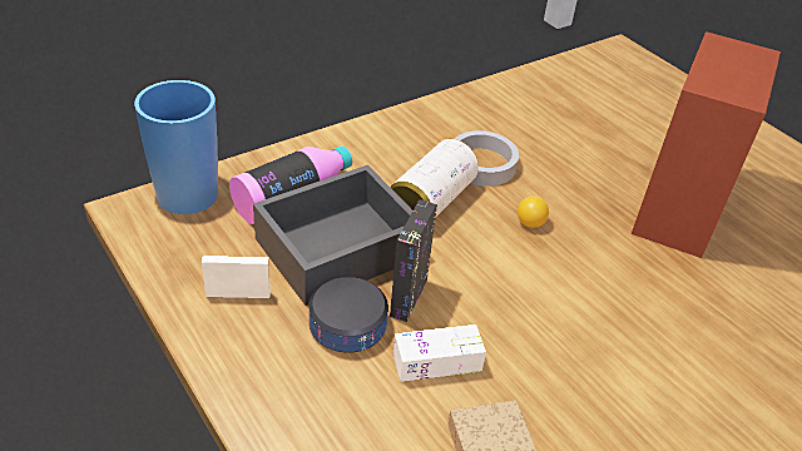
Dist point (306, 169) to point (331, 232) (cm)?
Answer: 8.4
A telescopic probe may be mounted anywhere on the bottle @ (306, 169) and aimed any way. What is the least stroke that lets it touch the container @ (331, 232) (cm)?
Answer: 0.7
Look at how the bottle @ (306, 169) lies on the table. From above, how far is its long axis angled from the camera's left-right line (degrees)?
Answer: 40
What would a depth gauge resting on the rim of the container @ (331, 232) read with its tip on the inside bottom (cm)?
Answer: 4.8
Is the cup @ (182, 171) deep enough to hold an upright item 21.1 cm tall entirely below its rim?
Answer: No
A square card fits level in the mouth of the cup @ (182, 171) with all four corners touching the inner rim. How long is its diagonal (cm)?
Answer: 8.1
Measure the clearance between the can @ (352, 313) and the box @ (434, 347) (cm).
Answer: 2.0
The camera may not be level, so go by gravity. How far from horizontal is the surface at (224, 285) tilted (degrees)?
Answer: 90
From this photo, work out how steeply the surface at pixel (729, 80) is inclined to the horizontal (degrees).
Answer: 0
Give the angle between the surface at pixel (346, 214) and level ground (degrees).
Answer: 0
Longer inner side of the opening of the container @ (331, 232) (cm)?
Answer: 14.1
